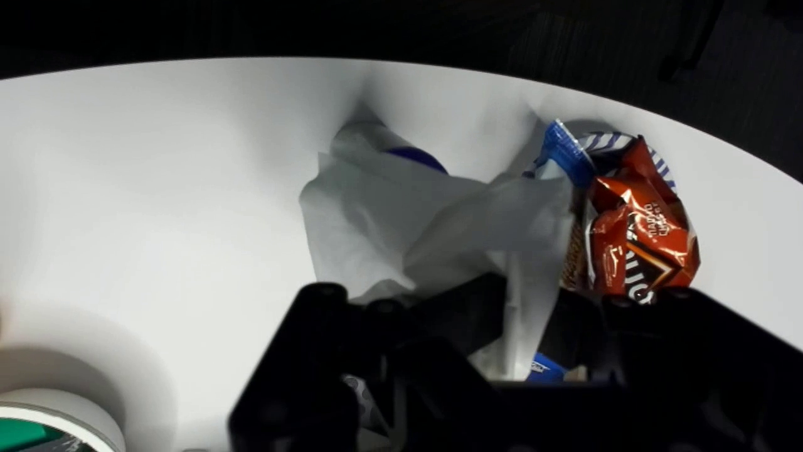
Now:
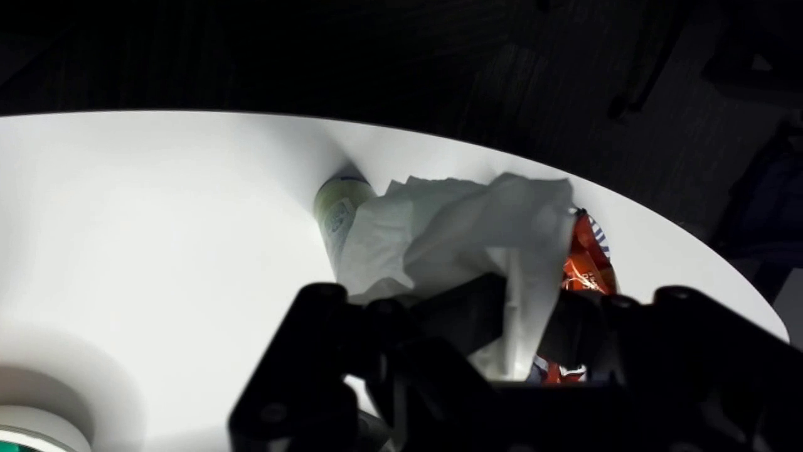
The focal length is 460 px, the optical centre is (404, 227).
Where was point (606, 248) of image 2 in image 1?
[671, 183]
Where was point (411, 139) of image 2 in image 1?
[431, 73]
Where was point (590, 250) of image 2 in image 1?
[651, 180]
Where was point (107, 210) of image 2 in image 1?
[113, 174]
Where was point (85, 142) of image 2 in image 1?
[82, 99]
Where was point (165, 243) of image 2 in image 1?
[176, 207]
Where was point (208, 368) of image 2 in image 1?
[235, 344]
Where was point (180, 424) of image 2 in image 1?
[212, 406]
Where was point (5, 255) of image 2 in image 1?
[16, 227]
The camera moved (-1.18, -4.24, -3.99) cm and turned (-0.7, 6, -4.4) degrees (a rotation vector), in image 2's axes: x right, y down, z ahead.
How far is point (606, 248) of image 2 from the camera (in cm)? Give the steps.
Same point in image 1: (671, 183)
Lens distortion: small
With the camera's turn undone = (671, 183) rotated by (0.7, -6, 4.4) degrees = (613, 198)
Parallax in y = 198 - 248 = -50 px
Pixels from centre = 198 - 227 = -29 px
Depth = (focal length * move down - pixels from centre * move ahead) / parallax = (460 * (-4.24) - (-29) * (-3.99)) / (-50) = (-1950.4 - 115.71) / (-50) = -2066.11 / (-50) = 41.3 cm
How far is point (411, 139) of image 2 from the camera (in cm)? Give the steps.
Same point in image 1: (431, 73)
Lens distortion: small
With the camera's turn undone = (431, 73) rotated by (0.7, -6, 4.4) degrees = (395, 68)
Parallax in y = 68 - 139 = -71 px
Pixels from centre = 68 - 227 = -159 px
Depth = (focal length * move down - pixels from centre * move ahead) / parallax = (460 * (-4.24) - (-159) * (-3.99)) / (-71) = (-1950.4 - 634.41) / (-71) = -2584.81 / (-71) = 36.4 cm
